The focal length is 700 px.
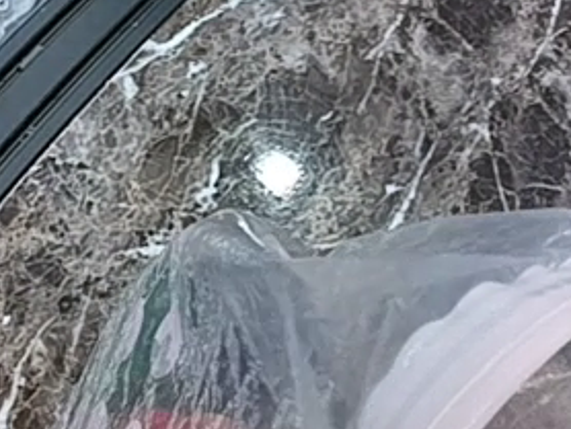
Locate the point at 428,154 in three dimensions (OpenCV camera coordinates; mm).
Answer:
(94, -39, 454)

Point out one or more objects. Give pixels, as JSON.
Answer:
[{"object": "zipper", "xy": [526, 327]}]

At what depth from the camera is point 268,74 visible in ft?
1.383

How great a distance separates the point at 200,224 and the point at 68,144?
0.086 metres

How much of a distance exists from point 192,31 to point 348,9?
10.9cm

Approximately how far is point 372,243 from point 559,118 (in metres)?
0.194

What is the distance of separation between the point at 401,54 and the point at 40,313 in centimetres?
28.2

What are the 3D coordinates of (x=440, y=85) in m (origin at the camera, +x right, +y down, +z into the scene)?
(0.106, -0.088, 0.467)

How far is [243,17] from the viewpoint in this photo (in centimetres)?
42.1

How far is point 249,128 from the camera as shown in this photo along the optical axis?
0.412 metres

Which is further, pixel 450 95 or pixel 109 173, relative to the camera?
pixel 450 95

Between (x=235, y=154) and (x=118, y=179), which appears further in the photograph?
(x=235, y=154)

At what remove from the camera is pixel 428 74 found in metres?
0.465

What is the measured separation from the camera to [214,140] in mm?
403

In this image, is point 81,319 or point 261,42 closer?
point 81,319

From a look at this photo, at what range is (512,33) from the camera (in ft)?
1.636

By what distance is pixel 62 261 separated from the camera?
363mm

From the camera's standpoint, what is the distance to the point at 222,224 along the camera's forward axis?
0.398 metres
